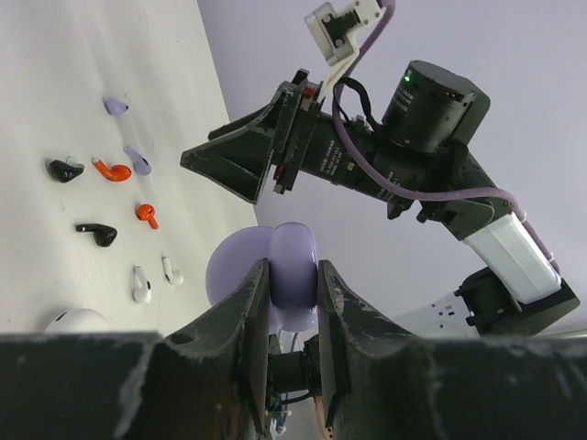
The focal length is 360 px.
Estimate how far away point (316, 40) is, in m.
0.270
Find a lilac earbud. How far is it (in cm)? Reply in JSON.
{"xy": [141, 167], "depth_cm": 34.1}
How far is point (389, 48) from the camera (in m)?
0.733
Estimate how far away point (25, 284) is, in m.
0.201
